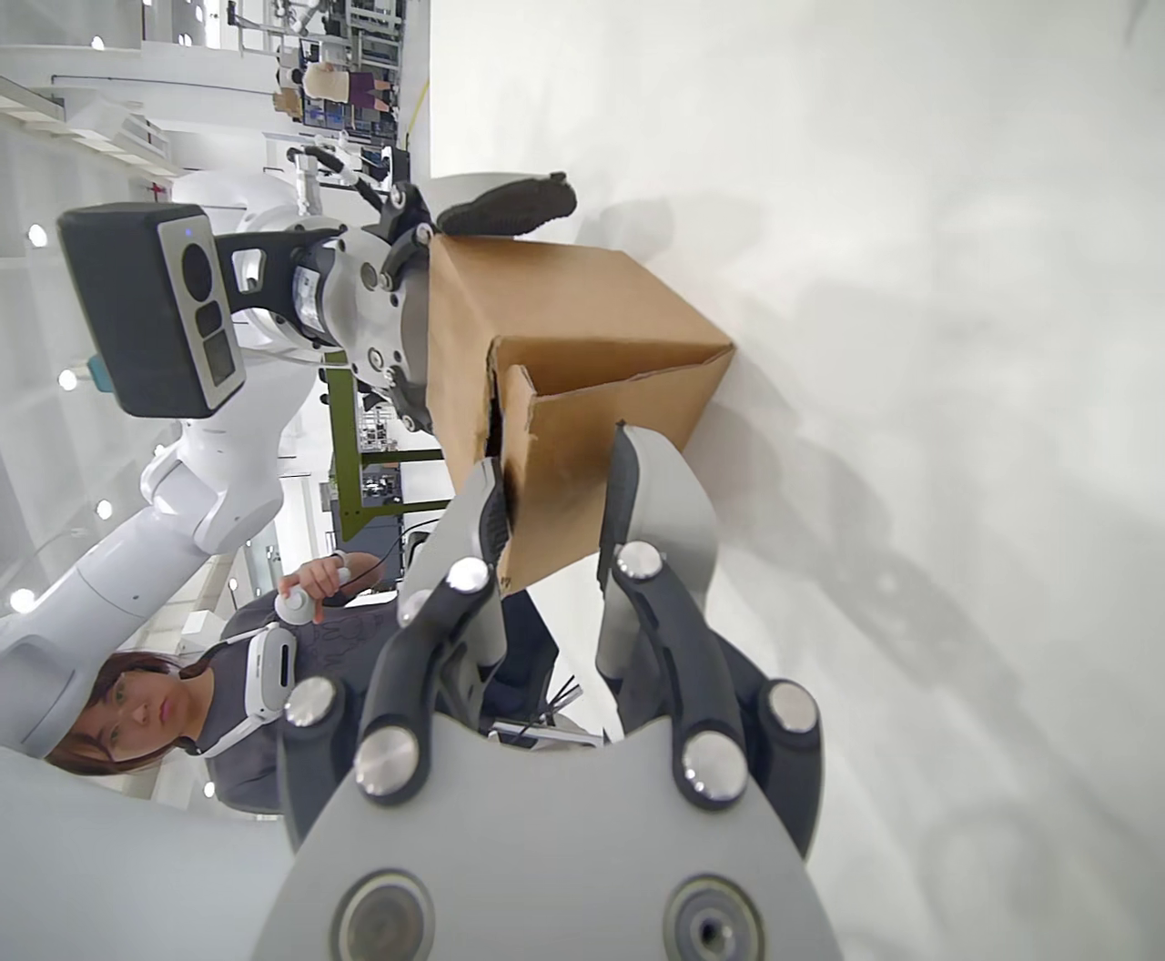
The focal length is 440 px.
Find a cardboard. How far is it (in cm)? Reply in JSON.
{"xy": [552, 345], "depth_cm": 11.0}
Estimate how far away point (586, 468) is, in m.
0.126
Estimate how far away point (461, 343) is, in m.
0.131
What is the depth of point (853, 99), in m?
0.094
